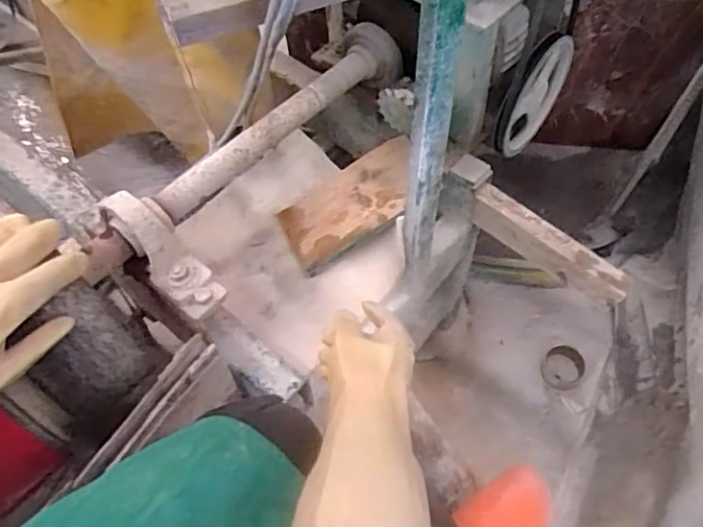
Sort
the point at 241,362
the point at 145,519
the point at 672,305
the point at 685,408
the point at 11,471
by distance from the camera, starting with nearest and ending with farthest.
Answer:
the point at 145,519 < the point at 11,471 < the point at 241,362 < the point at 685,408 < the point at 672,305

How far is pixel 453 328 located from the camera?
1297mm

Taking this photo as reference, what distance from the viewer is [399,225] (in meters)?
0.878

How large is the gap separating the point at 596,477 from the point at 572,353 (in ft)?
0.815

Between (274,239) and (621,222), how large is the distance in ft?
3.061

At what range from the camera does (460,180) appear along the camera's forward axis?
879 millimetres

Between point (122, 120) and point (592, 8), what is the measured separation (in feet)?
3.323

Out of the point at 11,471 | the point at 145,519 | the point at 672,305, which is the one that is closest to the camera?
the point at 145,519

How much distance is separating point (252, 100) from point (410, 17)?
295 millimetres

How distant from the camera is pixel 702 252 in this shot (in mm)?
854

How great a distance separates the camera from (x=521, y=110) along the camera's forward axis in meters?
0.872

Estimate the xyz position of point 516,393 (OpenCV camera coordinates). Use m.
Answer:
(0.346, 0.264, 1.216)

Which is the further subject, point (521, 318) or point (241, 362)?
point (521, 318)

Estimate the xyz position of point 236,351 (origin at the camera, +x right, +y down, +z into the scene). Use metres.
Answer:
(-0.138, 0.105, 0.756)

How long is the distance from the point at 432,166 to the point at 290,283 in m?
0.324

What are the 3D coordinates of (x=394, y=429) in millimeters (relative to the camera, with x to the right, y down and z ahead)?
(31, 112, 415)

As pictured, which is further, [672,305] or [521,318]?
[521,318]

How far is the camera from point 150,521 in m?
0.412

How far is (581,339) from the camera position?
1252mm

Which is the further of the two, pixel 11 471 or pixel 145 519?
pixel 11 471

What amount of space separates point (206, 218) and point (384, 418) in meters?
0.618

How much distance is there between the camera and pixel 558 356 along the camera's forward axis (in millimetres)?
1225

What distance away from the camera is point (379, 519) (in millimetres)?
357
